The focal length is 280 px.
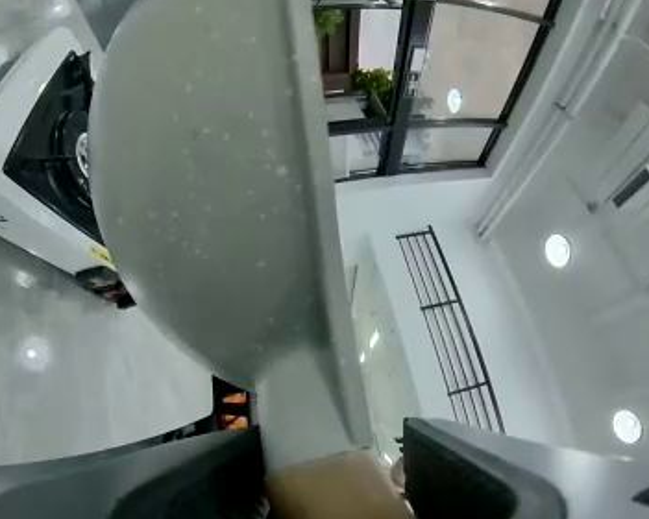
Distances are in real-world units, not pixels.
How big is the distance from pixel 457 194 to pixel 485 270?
1.38 meters

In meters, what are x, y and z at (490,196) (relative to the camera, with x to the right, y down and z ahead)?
(2.737, -1.096, 4.185)

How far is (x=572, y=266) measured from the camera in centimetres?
330.9

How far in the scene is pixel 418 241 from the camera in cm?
461.6

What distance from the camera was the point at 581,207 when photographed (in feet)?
10.06

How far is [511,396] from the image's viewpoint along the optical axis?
3305 mm

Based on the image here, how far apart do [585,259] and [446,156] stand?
2564 millimetres

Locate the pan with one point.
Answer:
(215,148)

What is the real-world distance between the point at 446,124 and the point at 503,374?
363.0 centimetres

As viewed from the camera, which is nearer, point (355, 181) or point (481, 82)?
point (481, 82)

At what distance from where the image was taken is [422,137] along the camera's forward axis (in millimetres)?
3548

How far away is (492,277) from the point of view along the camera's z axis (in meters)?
4.24

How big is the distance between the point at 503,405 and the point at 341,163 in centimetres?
416.8

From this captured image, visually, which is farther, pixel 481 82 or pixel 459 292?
pixel 459 292

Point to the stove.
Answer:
(30, 167)

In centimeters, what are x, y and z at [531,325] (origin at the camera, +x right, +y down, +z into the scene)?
(337.7, 102.9, 379.8)

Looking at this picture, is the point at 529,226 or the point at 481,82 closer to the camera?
the point at 481,82

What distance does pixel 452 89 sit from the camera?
2.90 metres

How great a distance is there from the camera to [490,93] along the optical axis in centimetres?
295.8
